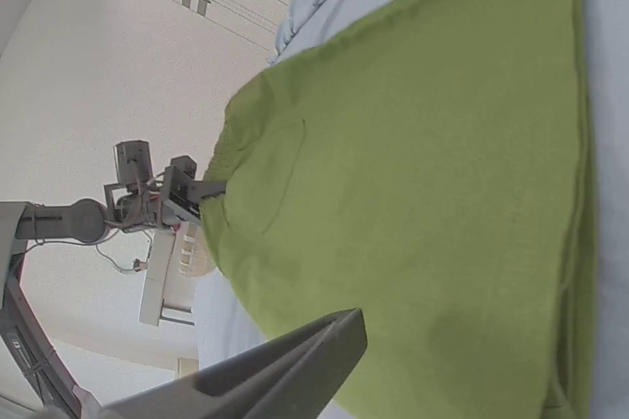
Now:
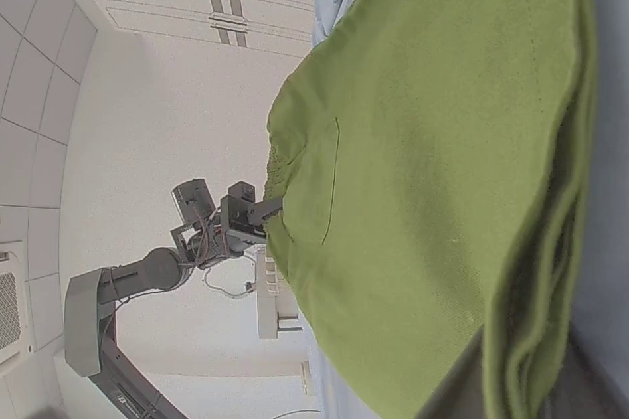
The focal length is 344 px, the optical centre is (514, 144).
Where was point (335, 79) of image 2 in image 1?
[318, 88]
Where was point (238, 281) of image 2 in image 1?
[129, 256]
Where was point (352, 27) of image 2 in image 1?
[351, 49]
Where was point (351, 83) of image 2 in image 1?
[336, 98]
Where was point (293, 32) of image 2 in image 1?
[256, 17]
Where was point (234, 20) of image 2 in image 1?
out of view
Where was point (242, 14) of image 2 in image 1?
out of view
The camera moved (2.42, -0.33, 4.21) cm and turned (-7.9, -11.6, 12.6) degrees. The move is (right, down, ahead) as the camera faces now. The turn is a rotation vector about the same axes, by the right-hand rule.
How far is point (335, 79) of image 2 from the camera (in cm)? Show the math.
In image 1: (318, 88)
Lens distortion: too large to triangulate
Depth by eye ≈ 28.7 cm
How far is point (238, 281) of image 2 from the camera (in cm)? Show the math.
In image 1: (129, 256)
Lens distortion: too large to triangulate
Depth by eye ≈ 251.2 cm
